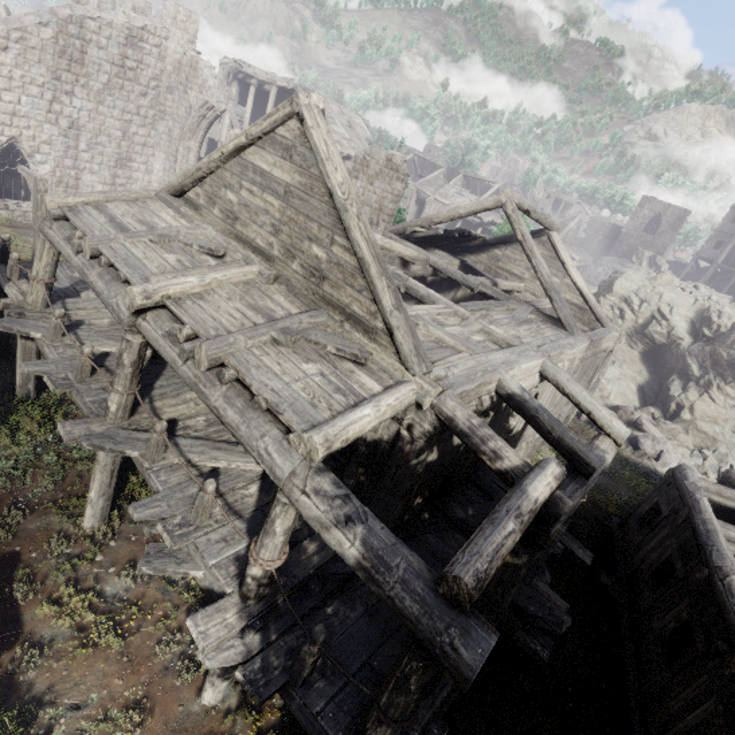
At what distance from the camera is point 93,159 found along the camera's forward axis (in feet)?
74.7

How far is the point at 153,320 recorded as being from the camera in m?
7.33

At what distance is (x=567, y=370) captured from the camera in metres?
13.3

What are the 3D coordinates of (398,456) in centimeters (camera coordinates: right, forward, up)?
(51, 695, -143)

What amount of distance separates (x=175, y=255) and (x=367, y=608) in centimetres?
728

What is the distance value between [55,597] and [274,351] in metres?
6.04

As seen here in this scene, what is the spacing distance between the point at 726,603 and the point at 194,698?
9502 mm

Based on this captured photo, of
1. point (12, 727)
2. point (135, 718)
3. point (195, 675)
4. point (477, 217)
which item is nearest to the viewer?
point (12, 727)

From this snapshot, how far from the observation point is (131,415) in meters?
8.26

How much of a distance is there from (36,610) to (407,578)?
697 cm

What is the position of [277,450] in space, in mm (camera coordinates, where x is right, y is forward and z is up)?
(-1158, 5647, -1079)

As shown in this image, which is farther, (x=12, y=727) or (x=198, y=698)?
(x=198, y=698)

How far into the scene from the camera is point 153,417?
333 inches

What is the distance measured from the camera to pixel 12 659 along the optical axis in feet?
23.0

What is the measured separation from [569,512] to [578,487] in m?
0.76

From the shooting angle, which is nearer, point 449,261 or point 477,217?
point 449,261

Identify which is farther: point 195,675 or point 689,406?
point 689,406

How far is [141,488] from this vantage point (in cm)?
967

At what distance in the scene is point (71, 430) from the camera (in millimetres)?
7614

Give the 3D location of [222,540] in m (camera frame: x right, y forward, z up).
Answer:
(-2.26, 6.84, -2.71)

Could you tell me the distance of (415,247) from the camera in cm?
1705

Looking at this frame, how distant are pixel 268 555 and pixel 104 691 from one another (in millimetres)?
3885

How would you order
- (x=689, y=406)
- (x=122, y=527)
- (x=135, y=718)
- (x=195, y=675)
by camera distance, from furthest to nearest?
(x=689, y=406) → (x=122, y=527) → (x=195, y=675) → (x=135, y=718)
